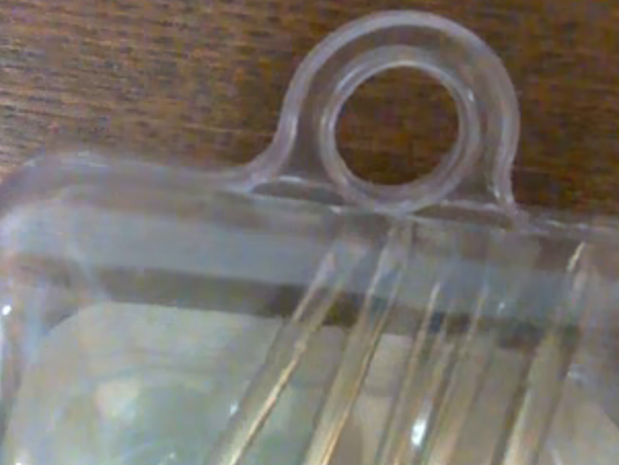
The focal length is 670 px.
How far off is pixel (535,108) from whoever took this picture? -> Pixel (535,108) sits about 0.081 m away.
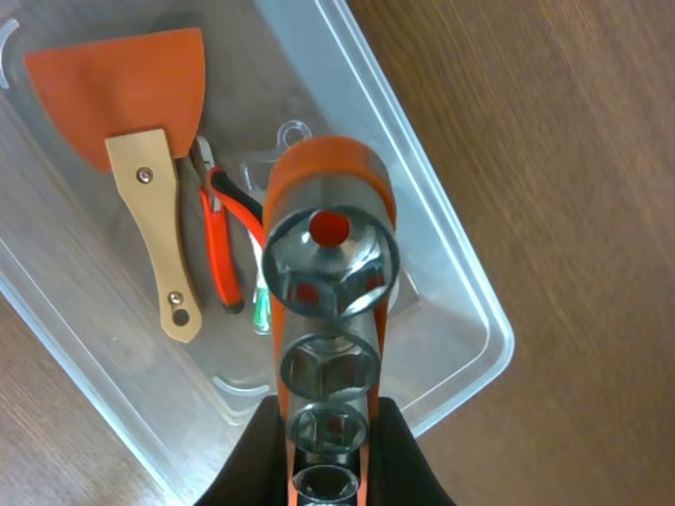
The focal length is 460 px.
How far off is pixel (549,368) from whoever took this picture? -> Pixel (549,368) sits about 0.361 m away.
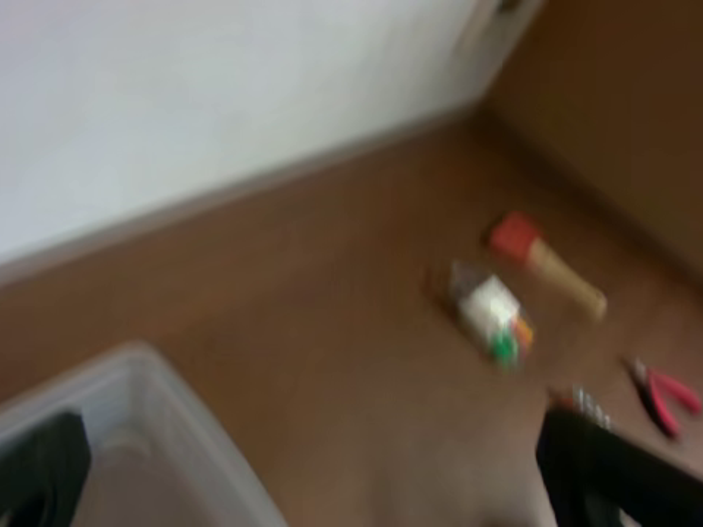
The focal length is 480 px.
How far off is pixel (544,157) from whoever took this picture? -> Pixel (544,157) sits about 0.949 m away.
